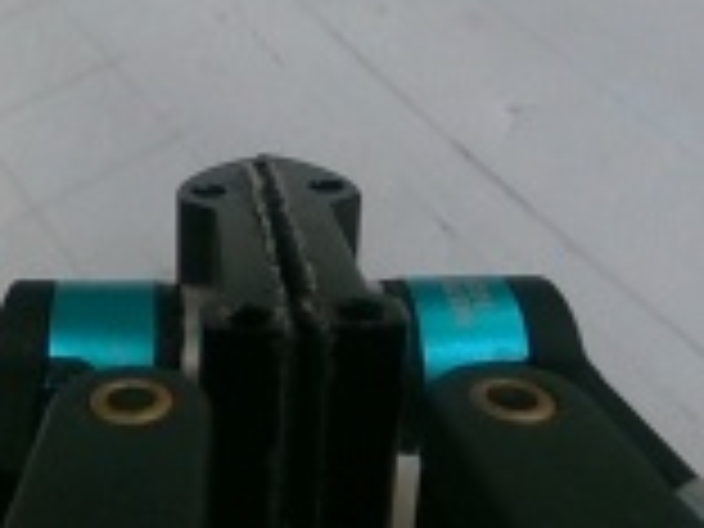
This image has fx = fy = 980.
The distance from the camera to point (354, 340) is 2.9 inches.
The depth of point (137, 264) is 5.1 inches.
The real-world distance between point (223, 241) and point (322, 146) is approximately 2.5 inches.
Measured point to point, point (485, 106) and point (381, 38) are 0.8 inches apart.
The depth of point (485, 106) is 6.0 inches.
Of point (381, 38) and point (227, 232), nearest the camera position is point (227, 232).
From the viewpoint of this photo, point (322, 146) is 5.7 inches away.
